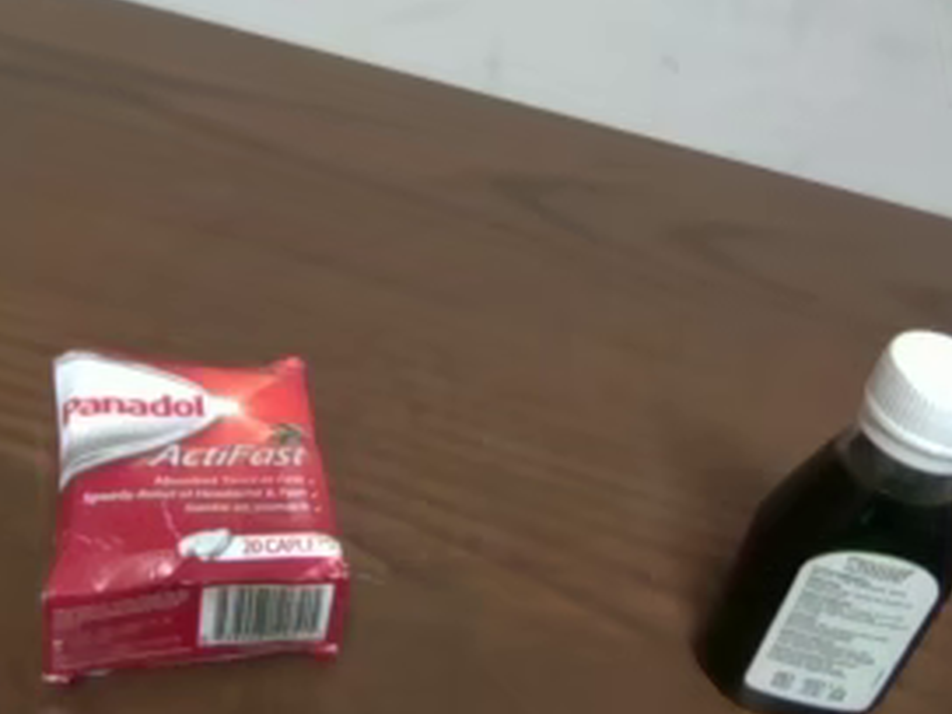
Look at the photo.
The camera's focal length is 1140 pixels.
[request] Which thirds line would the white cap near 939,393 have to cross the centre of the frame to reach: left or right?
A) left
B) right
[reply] A
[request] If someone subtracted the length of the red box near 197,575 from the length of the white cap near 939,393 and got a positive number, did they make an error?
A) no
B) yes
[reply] B
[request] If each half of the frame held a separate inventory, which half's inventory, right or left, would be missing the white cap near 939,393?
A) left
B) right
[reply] A
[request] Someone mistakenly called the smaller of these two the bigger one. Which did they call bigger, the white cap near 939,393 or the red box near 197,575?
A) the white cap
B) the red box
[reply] A
